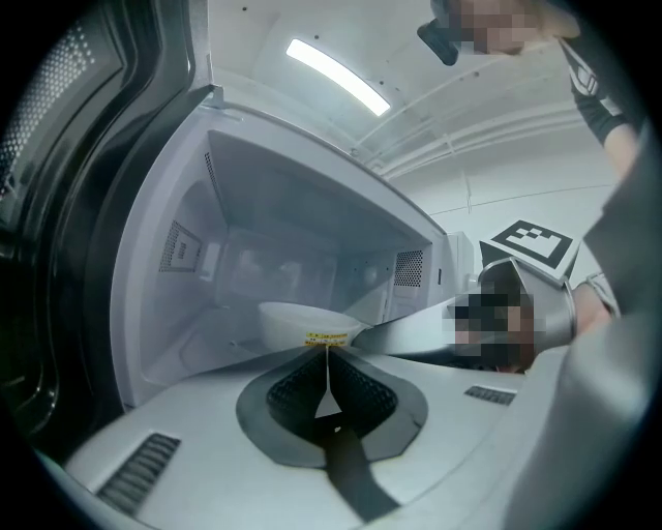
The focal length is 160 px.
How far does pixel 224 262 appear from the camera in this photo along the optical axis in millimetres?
296

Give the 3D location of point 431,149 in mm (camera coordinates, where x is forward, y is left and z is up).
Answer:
(1575, -1317, 1534)

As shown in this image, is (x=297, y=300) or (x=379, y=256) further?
(x=297, y=300)

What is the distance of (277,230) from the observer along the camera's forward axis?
305 millimetres

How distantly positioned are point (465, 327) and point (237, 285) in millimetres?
373

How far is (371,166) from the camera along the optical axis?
2.38 metres

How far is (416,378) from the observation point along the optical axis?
0.185 feet

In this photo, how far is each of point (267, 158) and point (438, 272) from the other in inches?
9.90

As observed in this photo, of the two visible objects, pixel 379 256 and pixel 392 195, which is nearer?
pixel 392 195

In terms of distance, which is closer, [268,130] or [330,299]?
[268,130]

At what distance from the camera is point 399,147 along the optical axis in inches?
85.31

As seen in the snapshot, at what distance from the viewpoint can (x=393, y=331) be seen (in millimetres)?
87

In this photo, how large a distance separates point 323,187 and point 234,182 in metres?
0.10

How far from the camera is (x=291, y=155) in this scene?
105 mm

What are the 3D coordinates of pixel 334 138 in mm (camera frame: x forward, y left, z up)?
(2323, -48, 2263)

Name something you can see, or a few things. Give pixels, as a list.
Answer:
- bowl (303, 322)

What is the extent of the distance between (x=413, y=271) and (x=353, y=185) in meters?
0.16

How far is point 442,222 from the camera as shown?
5.844 ft
